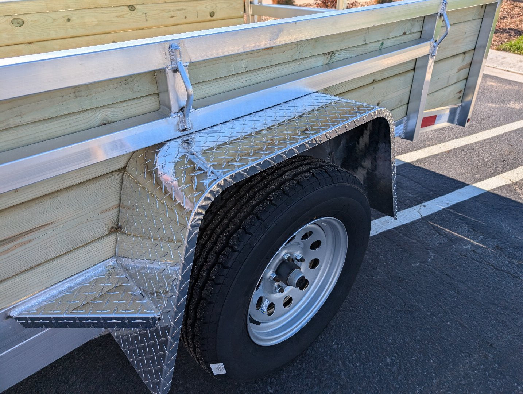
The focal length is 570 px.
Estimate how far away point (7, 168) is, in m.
1.278
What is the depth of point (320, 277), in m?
1.978
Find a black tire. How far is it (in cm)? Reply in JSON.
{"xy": [250, 253], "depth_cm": 153.3}
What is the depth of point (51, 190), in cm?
140.5
